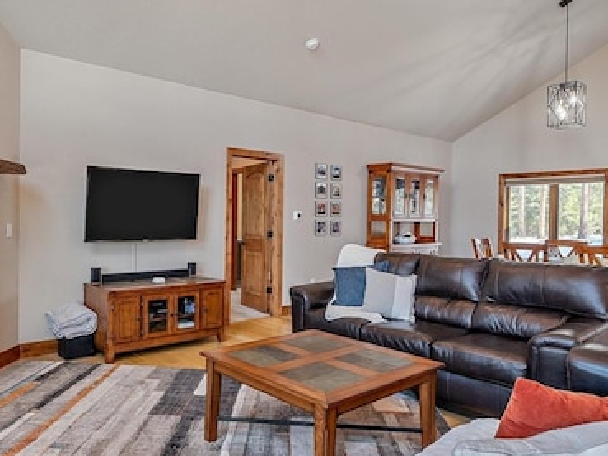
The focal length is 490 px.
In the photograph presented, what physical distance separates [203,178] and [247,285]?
1876 millimetres

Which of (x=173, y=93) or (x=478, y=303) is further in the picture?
(x=173, y=93)

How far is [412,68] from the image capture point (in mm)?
5793

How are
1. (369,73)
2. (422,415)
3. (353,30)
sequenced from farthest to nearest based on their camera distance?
1. (369,73)
2. (353,30)
3. (422,415)

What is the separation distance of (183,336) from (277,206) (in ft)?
6.79

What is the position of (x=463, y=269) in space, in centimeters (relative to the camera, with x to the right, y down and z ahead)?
(118, 30, 385)

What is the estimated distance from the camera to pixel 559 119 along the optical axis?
551cm

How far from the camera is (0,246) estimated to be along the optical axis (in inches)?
145

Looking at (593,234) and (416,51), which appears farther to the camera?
(593,234)

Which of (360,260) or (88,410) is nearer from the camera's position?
(88,410)

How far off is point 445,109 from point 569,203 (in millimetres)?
2260

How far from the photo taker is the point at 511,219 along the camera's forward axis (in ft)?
26.3

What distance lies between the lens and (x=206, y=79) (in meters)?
4.89

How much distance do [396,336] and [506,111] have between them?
576 cm

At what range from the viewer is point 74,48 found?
3989 mm

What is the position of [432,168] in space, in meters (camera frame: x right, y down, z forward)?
(1.95, -0.94, 7.83)

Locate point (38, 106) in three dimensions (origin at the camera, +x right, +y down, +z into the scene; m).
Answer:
(-2.31, -1.06, 3.96)

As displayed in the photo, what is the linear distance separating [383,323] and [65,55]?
349 centimetres

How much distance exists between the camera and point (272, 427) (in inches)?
111

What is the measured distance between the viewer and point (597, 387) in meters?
2.09

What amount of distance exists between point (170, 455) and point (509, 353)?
198 cm

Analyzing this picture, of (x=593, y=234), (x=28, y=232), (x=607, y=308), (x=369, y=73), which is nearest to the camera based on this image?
(x=607, y=308)

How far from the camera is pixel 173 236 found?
467 cm
